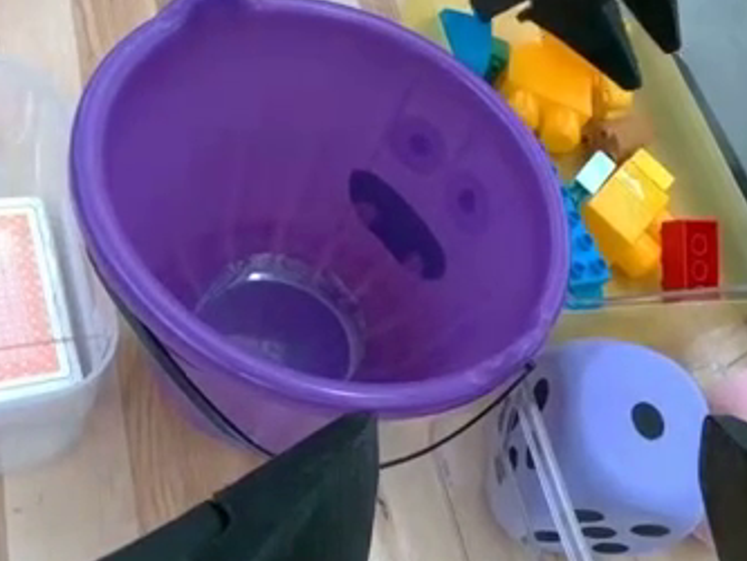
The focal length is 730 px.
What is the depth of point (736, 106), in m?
2.450
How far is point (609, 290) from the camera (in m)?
0.459
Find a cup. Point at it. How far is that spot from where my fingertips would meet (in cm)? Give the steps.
Where the fingertips would meet: pixel (544, 441), depth ≈ 10.9 cm
Cup: pixel (319, 227), depth ≈ 35.5 cm
Ahead = object depth - fingertip depth = 35.5 - 10.9 = 24.6 cm
Right of the fingertips ≈ -8.5 cm
Down from the fingertips ≈ -6.2 cm
Distance = sqrt(ahead^2 + right^2 + down^2) = sqrt(24.6^2 + (-8.5)^2 + (-6.2)^2) = 26.8 cm
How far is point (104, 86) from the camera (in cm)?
21.9
